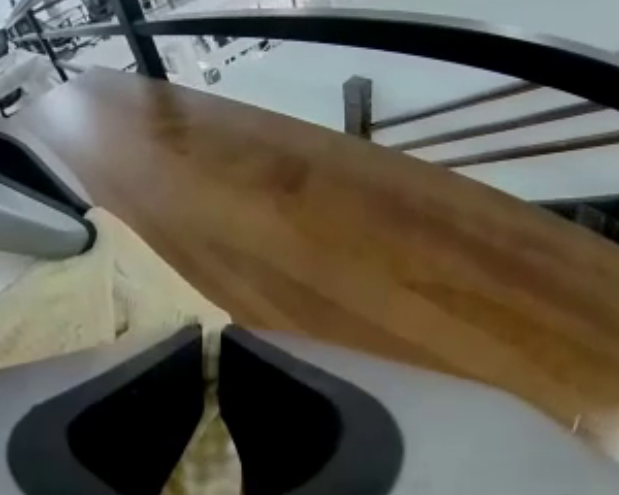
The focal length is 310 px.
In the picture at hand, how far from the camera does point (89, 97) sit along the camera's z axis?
35.2 centimetres

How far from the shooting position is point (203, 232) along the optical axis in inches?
7.77

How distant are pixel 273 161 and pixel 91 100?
340 millimetres

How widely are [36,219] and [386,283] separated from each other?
17.6cm

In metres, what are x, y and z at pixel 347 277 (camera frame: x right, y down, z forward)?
(0.021, 0.016, 0.177)

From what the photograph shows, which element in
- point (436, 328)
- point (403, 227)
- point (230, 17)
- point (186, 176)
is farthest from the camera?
point (230, 17)

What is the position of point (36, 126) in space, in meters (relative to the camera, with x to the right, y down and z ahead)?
(-0.393, -0.162, 0.311)

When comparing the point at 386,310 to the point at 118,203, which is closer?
the point at 386,310

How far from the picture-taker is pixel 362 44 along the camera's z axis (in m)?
0.244

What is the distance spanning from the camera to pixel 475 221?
19.7cm

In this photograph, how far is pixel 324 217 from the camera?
0.203 metres

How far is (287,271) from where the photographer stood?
0.180 m

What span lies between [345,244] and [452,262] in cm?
6.2

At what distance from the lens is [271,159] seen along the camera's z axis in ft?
0.786

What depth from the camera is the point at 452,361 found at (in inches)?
5.86

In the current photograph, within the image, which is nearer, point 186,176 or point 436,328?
point 436,328

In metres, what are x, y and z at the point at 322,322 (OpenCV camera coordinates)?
(0.007, 0.038, 0.162)

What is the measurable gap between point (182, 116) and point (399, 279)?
266 mm

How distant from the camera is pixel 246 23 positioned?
29.5 centimetres

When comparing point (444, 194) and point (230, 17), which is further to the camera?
point (230, 17)

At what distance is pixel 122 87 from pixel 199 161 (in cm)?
26.9

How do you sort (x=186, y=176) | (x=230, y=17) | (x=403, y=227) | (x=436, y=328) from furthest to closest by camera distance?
(x=230, y=17)
(x=186, y=176)
(x=403, y=227)
(x=436, y=328)

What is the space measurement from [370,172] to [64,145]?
33.7 centimetres
